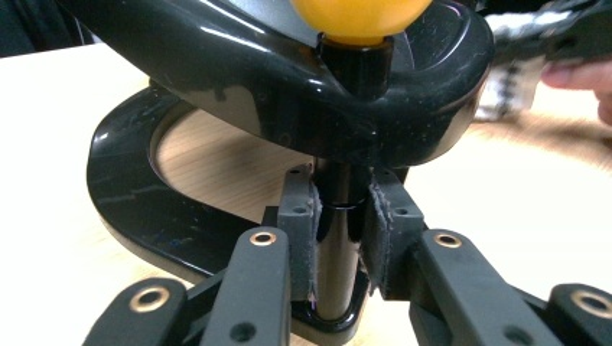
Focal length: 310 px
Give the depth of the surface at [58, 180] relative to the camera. 21.0 centimetres.
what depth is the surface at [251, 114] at 7.0 centimetres.
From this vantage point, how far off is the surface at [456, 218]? 19.0 centimetres.
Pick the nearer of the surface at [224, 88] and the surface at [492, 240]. The surface at [224, 88].
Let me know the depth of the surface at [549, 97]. 32.8 centimetres.
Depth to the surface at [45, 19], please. 146.6 centimetres.
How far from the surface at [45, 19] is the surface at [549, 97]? 198.0 centimetres.
